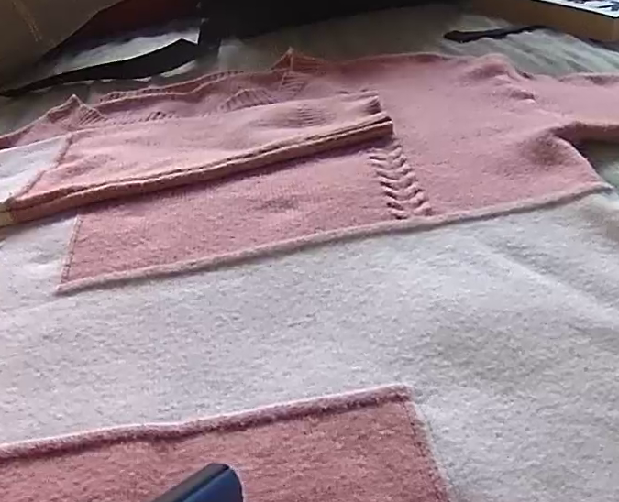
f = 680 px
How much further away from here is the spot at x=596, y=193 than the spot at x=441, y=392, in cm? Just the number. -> 9.2
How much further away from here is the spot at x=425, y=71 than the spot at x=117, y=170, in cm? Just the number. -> 9.6
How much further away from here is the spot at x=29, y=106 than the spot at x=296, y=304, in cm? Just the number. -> 30.7
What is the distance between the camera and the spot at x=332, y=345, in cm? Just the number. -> 25.9
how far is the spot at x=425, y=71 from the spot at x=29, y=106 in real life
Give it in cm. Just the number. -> 35.9
